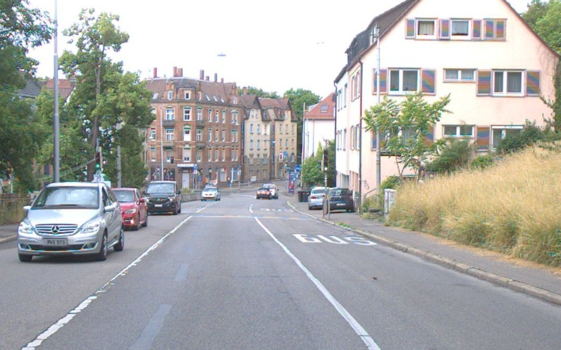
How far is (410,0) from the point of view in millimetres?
50699

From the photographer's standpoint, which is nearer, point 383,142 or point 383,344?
point 383,344

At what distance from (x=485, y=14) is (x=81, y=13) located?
2839cm

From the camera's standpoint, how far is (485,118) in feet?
159

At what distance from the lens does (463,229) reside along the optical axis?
23.3 metres

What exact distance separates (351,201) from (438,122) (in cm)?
691

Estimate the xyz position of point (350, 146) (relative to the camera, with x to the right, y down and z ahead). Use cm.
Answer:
(464, -179, 5841)

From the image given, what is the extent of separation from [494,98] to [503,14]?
4.39 meters

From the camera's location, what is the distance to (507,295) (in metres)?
13.3

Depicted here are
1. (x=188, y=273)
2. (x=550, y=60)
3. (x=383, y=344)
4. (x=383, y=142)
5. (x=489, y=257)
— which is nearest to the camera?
(x=383, y=344)

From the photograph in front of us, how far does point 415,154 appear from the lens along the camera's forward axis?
48.7 metres

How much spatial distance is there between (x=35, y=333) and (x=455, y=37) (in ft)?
138

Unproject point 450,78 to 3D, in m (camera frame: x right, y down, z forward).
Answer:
(9.36, -5.07, 48.58)

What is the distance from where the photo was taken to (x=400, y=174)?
137 ft

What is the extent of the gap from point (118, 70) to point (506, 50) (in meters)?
28.2

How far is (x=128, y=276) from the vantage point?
1490 centimetres

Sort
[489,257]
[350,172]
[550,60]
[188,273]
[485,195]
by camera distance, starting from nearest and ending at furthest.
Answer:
[188,273] → [489,257] → [485,195] → [550,60] → [350,172]

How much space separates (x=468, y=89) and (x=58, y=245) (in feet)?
113

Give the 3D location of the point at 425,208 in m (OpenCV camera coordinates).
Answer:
(4.91, 1.10, 29.76)

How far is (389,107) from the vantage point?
4221 cm

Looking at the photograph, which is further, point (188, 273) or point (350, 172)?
point (350, 172)

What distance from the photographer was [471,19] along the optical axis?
48.4 meters

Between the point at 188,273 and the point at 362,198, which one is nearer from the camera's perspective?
the point at 188,273
